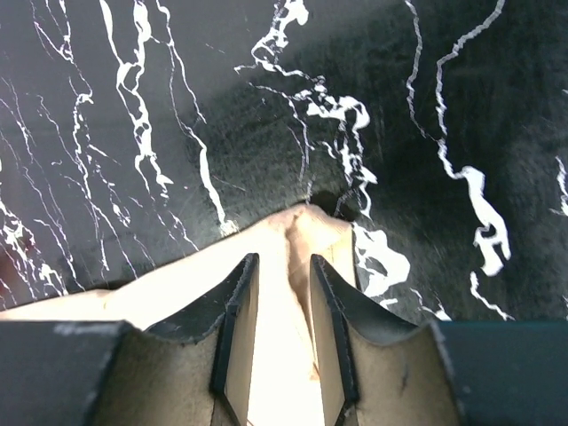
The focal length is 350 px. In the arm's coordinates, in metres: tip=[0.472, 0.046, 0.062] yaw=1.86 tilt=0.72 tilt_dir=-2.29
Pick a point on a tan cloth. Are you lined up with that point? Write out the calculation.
Tan cloth: at (316, 231)
Going straight down, the gripper lands at: (315, 235)
Error right in the image ≈ 0.000 m
Error up in the image ≈ 0.002 m
Image right, in the arm's axes = (cos(yaw), sin(yaw)) = (cos(1.86), sin(1.86)) = (-0.285, 0.958)
Image up, in the arm's axes = (-sin(yaw), cos(yaw)) = (-0.958, -0.285)
Move = error right * image right + error up * image up = 0.000 * (-0.285, 0.958) + 0.002 * (-0.958, -0.285) = (-0.002, -0.001) m
Target = tip + move = (0.472, 0.046) + (-0.002, -0.001) = (0.470, 0.045) m
Length of the move = sqrt((-0.002)^2 + (-0.001)^2) = 0.002 m
Lined up (within 0.02 m)? 0.002 < 0.02, so yes
